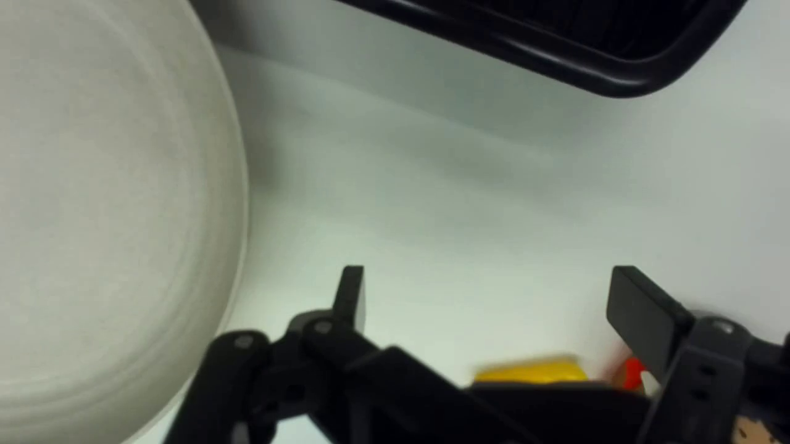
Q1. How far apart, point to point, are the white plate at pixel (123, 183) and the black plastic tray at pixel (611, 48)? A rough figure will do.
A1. 21 centimetres

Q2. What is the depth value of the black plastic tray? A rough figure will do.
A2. 19 centimetres

